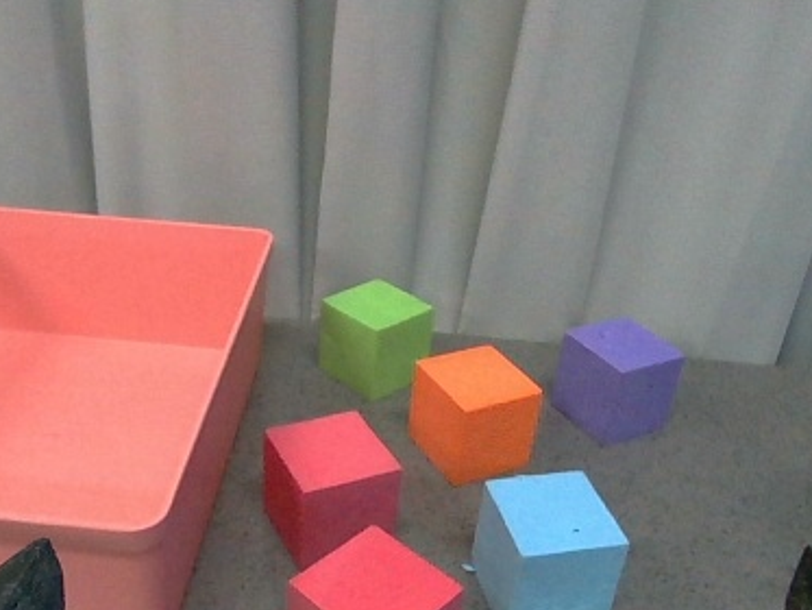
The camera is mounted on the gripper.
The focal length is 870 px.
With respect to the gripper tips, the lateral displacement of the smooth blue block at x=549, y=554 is 0.094 m to the right.
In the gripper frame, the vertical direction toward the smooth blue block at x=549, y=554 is down.
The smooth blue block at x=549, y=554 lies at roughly 0.426 m from the camera.
